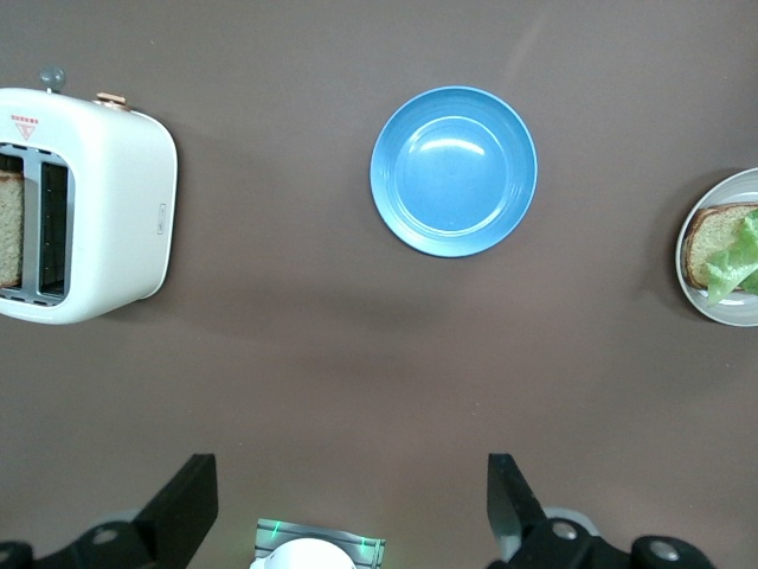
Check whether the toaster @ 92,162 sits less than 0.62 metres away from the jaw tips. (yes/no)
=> yes
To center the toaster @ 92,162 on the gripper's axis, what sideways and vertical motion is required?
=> left 0.262 metres, up 0.157 metres
